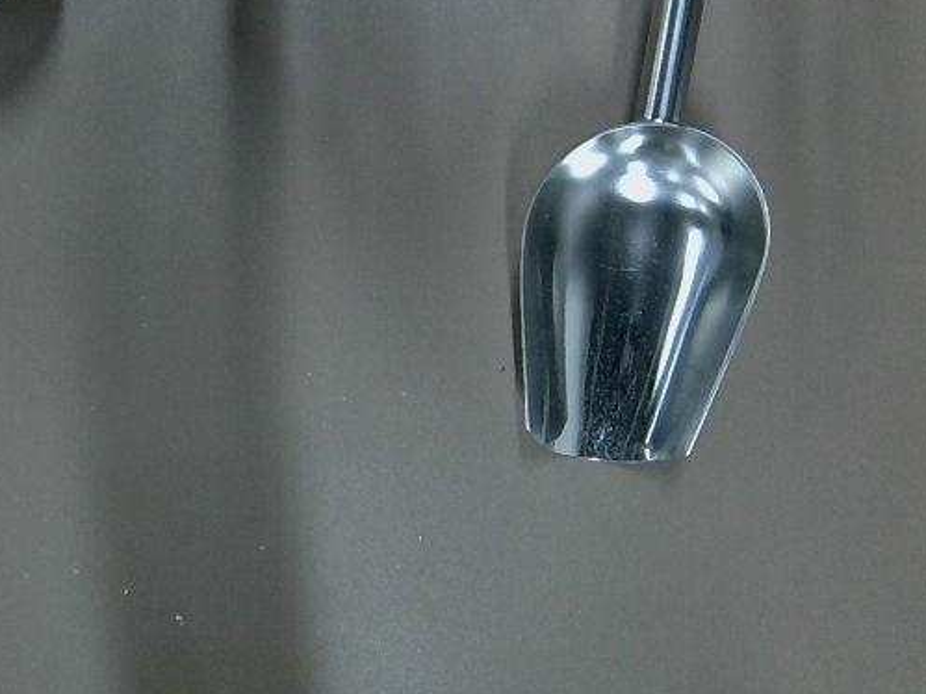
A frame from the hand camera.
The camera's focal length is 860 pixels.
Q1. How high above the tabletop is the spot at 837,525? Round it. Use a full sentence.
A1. Measured up from the tabletop, the spot at 837,525 is at 0 centimetres.

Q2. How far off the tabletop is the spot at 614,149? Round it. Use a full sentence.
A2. The spot at 614,149 is 4 centimetres above the tabletop.

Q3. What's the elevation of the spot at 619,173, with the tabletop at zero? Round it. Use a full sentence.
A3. Measured up from the tabletop, the spot at 619,173 is at 4 centimetres.

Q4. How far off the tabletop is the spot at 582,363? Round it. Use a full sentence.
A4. The spot at 582,363 is 2 centimetres above the tabletop.

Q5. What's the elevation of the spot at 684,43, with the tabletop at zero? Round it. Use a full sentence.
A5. The spot at 684,43 is 5 centimetres above the tabletop.

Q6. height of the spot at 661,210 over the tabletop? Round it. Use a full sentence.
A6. Relative to the tabletop, the height of the spot at 661,210 is 3 centimetres.

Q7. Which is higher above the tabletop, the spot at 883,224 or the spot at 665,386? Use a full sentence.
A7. Of the spot at 883,224 and the spot at 665,386, the spot at 665,386 is higher.

